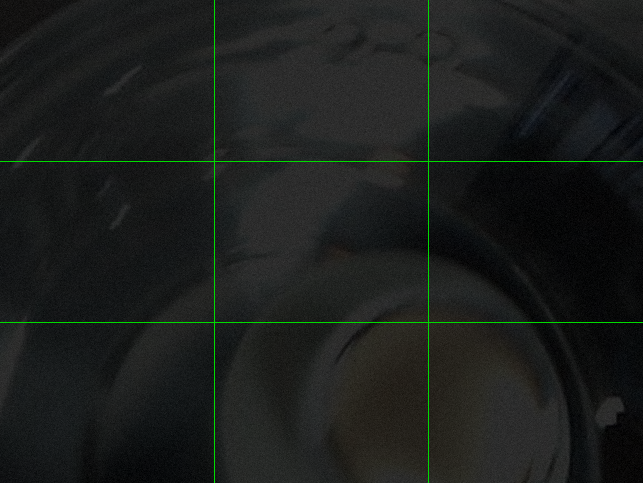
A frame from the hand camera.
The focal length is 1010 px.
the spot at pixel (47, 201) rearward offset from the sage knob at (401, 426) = 3.1 in
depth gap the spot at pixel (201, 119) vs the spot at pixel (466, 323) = 3.4 in
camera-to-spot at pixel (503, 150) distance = 11.9 in
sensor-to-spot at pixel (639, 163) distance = 11.1 in
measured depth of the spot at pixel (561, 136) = 11.4 in
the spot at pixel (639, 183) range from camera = 11.2 in
